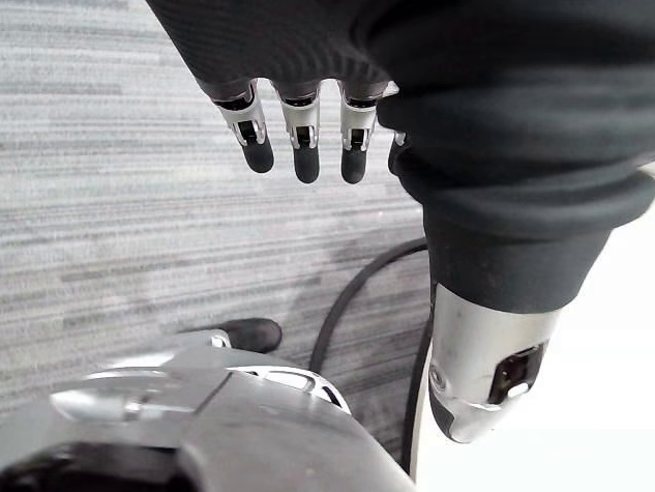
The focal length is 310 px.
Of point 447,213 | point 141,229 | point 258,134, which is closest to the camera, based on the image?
point 447,213

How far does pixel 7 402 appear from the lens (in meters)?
0.453

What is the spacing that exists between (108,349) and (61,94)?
1.451 ft

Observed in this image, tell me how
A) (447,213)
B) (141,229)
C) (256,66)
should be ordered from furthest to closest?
(141,229), (256,66), (447,213)

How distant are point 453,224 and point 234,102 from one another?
0.103 metres

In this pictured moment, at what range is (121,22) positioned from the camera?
1.991ft

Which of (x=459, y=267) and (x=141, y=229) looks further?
(x=141, y=229)

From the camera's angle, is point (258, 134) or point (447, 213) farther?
point (258, 134)

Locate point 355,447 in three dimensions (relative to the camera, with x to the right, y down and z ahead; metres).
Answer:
(0.014, 0.098, 0.147)

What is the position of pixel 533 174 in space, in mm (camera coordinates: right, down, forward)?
(36, -12, 54)

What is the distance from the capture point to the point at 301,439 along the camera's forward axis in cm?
13.9

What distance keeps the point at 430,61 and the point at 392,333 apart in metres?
0.599

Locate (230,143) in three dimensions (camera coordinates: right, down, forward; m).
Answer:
(-0.189, -0.199, 0.621)

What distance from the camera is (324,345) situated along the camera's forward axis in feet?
1.862

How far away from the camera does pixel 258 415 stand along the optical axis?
158 mm

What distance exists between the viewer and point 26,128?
1.747ft

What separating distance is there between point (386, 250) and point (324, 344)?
0.237m

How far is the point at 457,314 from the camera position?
8.1cm

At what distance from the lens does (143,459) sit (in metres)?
0.131

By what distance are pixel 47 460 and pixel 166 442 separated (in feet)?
0.167

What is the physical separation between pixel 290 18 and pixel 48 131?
2.210ft

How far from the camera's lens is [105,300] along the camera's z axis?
514 mm
